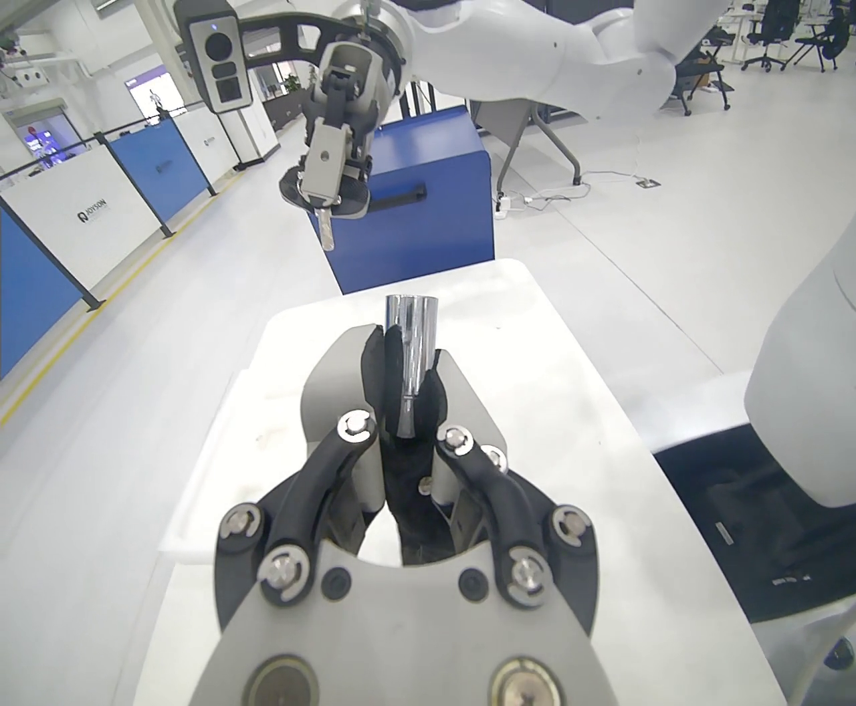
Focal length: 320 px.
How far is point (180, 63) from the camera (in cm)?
409.4
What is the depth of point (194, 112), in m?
4.428
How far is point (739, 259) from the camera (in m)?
1.427
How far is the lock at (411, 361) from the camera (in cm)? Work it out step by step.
Actual size ≈ 5.1 cm
Edge pixels: (411, 295), (411, 437)
Size in pixels = 437 - 295 = 142 px
Distance from the camera = focal length * actual size / size in pixels = 320 * 5.1 / 142 = 11.5 cm
